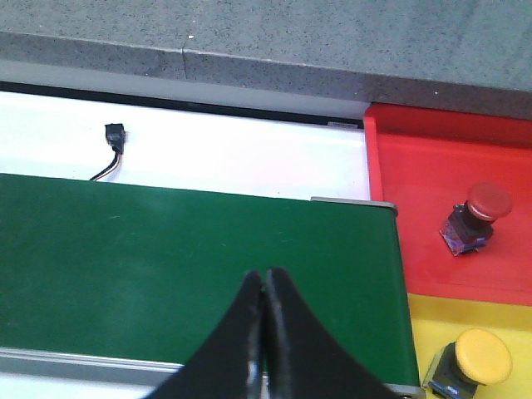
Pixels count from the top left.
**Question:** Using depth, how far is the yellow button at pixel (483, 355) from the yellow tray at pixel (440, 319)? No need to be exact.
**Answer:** 89 mm.

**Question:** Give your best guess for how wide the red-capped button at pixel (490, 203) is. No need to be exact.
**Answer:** 38 mm.

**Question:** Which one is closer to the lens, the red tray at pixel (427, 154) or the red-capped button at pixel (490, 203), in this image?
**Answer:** The red-capped button.

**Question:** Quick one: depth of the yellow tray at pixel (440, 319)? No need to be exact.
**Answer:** 373 mm.

